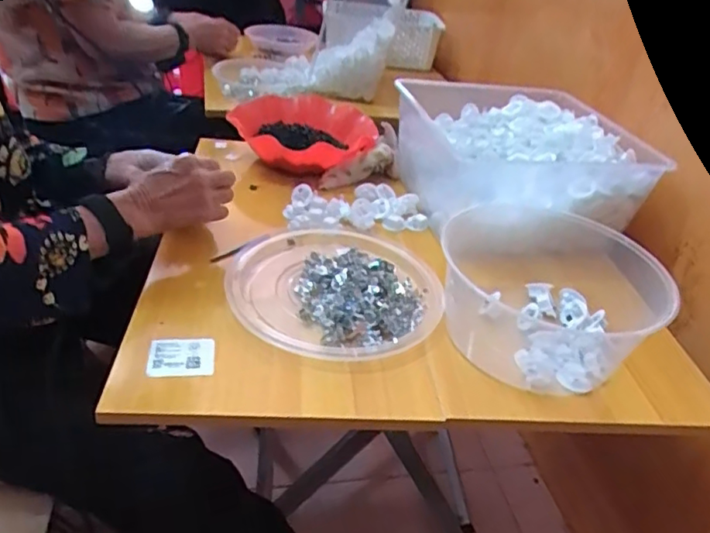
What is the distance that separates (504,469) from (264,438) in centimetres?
46.7

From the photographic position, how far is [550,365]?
58.6 centimetres

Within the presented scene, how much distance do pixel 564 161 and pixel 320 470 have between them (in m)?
0.553

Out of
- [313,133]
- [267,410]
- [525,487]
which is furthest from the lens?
[525,487]

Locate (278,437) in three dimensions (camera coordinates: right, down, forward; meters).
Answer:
(-0.143, 0.317, 1.078)

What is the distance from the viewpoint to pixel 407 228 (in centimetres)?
82.4

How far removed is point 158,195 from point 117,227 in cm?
6.9

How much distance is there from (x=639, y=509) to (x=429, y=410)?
573mm

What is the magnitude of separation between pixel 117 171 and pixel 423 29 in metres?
1.106

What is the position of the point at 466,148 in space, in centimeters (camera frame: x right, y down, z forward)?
(17.0, -18.1, 88.7)

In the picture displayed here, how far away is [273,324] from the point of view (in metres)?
0.601

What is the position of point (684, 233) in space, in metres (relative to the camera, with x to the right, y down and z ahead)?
(0.420, -0.042, 0.740)

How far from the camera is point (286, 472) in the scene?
43.63 inches

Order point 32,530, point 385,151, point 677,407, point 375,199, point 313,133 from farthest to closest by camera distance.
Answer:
point 313,133 > point 385,151 > point 375,199 > point 32,530 > point 677,407

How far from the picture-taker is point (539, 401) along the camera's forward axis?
21.93 inches

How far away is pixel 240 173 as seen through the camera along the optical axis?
989 mm

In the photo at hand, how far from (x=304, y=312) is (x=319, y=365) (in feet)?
0.241

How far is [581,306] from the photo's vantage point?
2.160ft

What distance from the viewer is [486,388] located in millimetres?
566

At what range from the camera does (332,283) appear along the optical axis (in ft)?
2.162

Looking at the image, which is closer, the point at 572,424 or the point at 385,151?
the point at 572,424

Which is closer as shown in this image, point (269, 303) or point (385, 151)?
point (269, 303)

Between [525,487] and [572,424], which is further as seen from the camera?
[525,487]
